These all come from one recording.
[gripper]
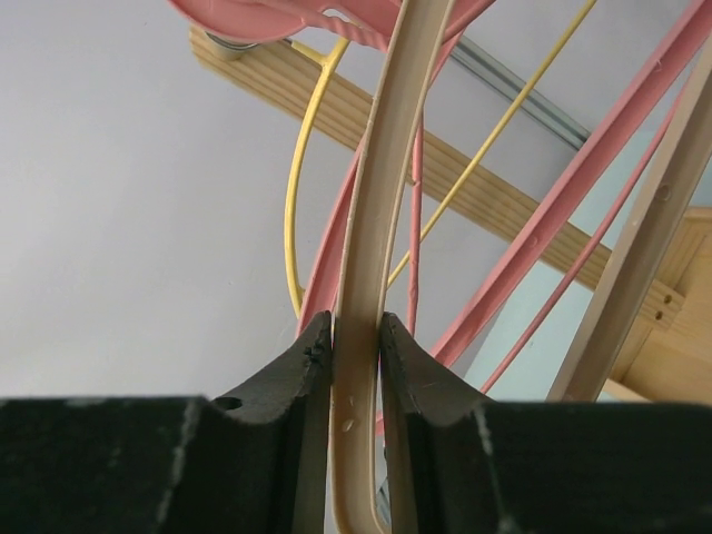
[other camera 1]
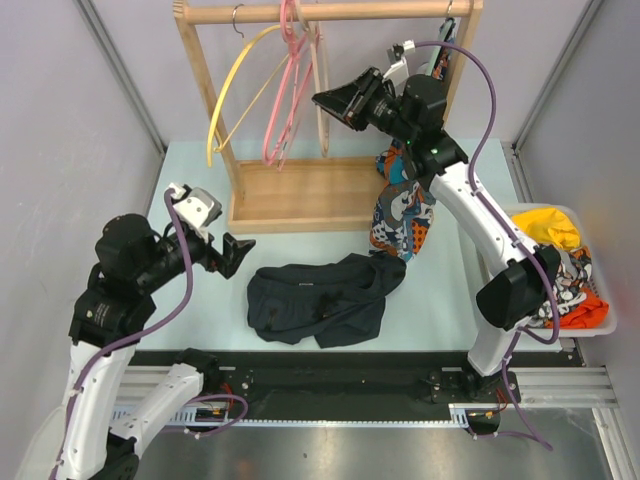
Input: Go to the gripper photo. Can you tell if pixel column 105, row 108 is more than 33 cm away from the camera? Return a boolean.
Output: True
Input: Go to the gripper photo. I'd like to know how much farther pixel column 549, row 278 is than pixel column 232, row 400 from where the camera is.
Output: Looks like 64.4 cm.
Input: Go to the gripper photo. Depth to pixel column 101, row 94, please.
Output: The depth is 59.8 cm.
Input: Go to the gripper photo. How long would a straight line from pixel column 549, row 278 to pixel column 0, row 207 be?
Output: Approximately 83.0 cm.
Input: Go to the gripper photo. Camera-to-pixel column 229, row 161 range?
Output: 65.9 cm, roughly.
